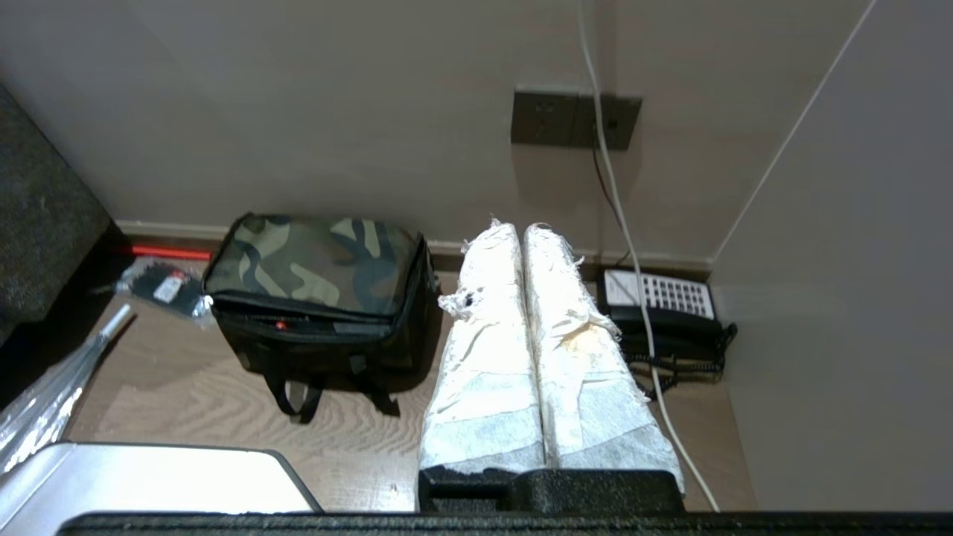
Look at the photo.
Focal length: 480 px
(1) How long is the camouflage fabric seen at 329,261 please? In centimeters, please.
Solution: It measures roughly 30.3 centimetres.
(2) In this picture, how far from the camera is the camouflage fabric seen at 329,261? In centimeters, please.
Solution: Somewhere near 76.5 centimetres.
